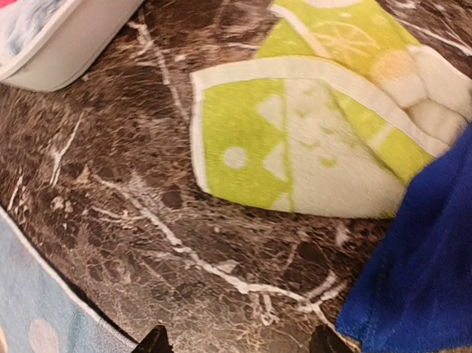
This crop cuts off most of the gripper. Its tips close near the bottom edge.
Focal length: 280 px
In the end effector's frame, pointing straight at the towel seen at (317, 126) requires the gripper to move up.
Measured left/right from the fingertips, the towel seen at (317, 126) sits 1.9 inches to the right.
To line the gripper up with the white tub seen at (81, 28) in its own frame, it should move 5.0 inches to the left and 5.3 inches up.
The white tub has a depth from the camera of 6.8 inches.
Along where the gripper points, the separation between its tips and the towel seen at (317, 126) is 4.2 inches.
